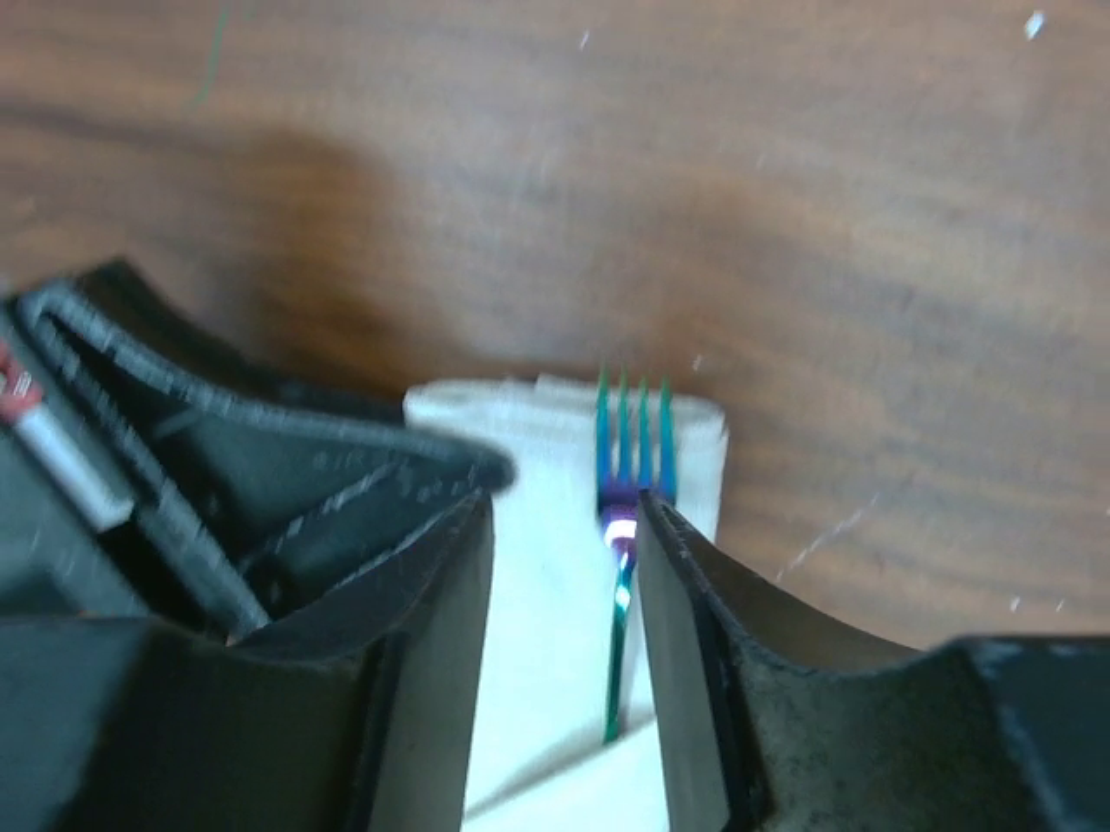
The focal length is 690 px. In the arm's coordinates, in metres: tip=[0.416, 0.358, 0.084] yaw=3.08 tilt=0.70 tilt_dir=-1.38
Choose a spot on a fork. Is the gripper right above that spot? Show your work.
Fork: at (618, 489)
Where the gripper would land: (596, 460)
Error right in the image ≈ 0.006 m
Error up in the image ≈ -0.008 m
Image right, in the arm's axes = (cos(yaw), sin(yaw)) = (cos(3.08), sin(3.08)) = (-0.998, 0.062)
Image up, in the arm's axes = (-sin(yaw), cos(yaw)) = (-0.062, -0.998)
Move = error right × image right + error up × image up = 0.006 × (-0.998, 0.062) + (-0.008) × (-0.062, -0.998) = (-0.005, 0.008) m
Goal = tip + move = (0.416, 0.358) + (-0.005, 0.008) = (0.411, 0.366) m
Distance to move = √((-0.005)² + 0.008²) = 0.009 m
Lined up (within 0.02 m)? 0.009 < 0.02, so yes
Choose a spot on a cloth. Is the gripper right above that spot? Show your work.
Cloth: at (541, 767)
Where the gripper would land: (596, 460)
Error right in the image ≈ -0.019 m
Error up in the image ≈ -0.110 m
Image right, in the arm's axes = (cos(yaw), sin(yaw)) = (cos(3.08), sin(3.08)) = (-0.998, 0.062)
Image up, in the arm's axes = (-sin(yaw), cos(yaw)) = (-0.062, -0.998)
Move = error right × image right + error up × image up = -0.019 × (-0.998, 0.062) + (-0.110) × (-0.062, -0.998) = (0.026, 0.109) m
Goal = tip + move = (0.416, 0.358) + (0.026, 0.109) = (0.442, 0.467) m
Distance to move = √(0.026² + 0.109²) = 0.112 m
Lined up (within 0.02 m)? 0.112 ≥ 0.02, so no
